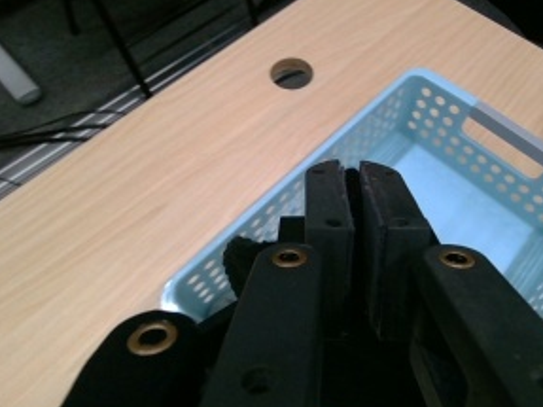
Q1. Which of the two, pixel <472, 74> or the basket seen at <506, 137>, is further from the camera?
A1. Pixel <472, 74>.

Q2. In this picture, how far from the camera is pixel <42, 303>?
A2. 37.2 cm.

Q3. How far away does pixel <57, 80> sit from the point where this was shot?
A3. 138.4 cm.

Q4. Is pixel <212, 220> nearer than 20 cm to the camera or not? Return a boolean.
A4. False

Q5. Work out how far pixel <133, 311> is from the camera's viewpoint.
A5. 36.3 cm.

